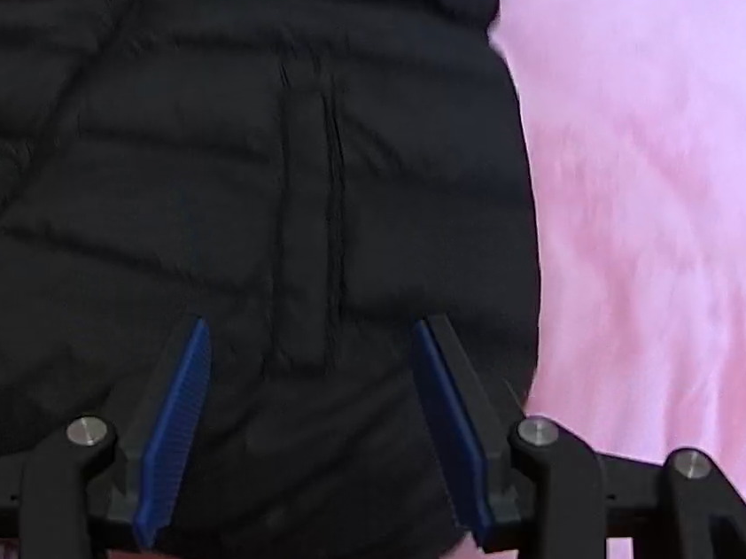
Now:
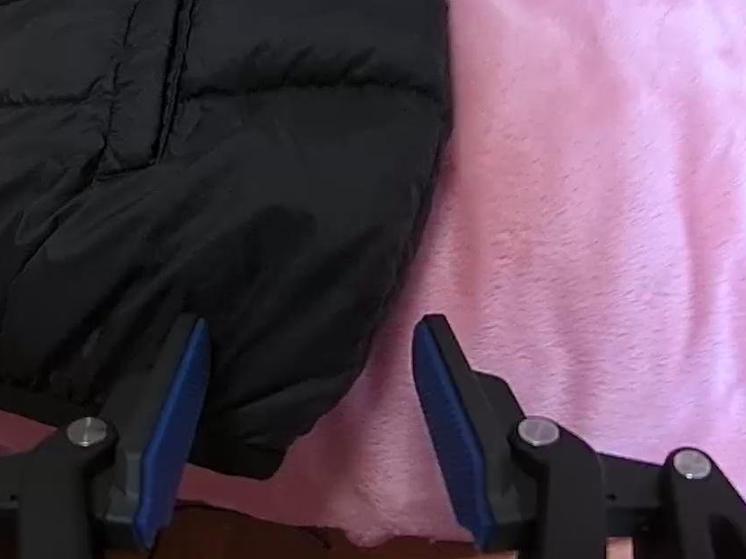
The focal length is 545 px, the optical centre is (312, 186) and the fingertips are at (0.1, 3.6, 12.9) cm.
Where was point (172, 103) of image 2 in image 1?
[335, 321]
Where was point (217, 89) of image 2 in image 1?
[372, 317]
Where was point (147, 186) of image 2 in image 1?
[330, 398]
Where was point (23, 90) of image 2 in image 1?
[175, 262]
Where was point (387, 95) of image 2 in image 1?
[503, 348]
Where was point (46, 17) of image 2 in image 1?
[182, 180]
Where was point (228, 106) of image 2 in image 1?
[384, 336]
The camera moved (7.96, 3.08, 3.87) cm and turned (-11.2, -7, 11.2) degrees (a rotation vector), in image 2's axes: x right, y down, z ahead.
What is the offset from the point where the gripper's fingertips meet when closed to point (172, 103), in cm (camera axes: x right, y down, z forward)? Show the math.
Match in image 1: (335, 321)
Lens distortion: small
With the camera's turn undone = (335, 321) rotated by (11.2, 7, -11.2) degrees = (416, 200)
Shift in x = 416 - 172 = 244 px
Pixels from centre = 416 - 312 = 104 px
Depth = (focal length * move right - pixels from centre * move ahead) / shift = (545 * 7.96 - 104 * 3.87) / 244 = (4338.2 - 402.48) / 244 = 3935.72 / 244 = 16.1 cm
Right of the camera ≈ -4.3 cm
Down from the camera ≈ -2.6 cm
Offset = (right, down, depth) - fingertips = (-4.3, -2.6, 16.1) - (0.1, 3.6, 12.9) = (-4.4, -6.2, 3.2) cm
Between the fingers? no
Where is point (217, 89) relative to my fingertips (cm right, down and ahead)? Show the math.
Match in image 1: (372, 317)
Lens distortion: small
With the camera's turn undone = (372, 317) rotated by (11.2, 7, -11.2) degrees = (452, 190)
Shift in x = 452 - 217 = 235 px
Pixels from centre = 452 - 312 = 140 px
Depth = (focal length * move right - pixels from centre * move ahead) / shift = (545 * 7.96 - 140 * 3.87) / 235 = (4338.2 - 541.8) / 235 = 3796.4 / 235 = 16.2 cm
Right of the camera = (x - centre x) * depth / focal length = (217 - 312) * 16.2 / 545 = -2.8 cm
Down from the camera = (y - centre y) * depth / focal length = (89 - 186) * 16.2 / 545 = -2.9 cm
Offset = (right, down, depth) - fingertips = (-2.8, -2.9, 16.2) - (0.1, 3.6, 12.9) = (-2.9, -6.5, 3.3) cm
Between the fingers? no
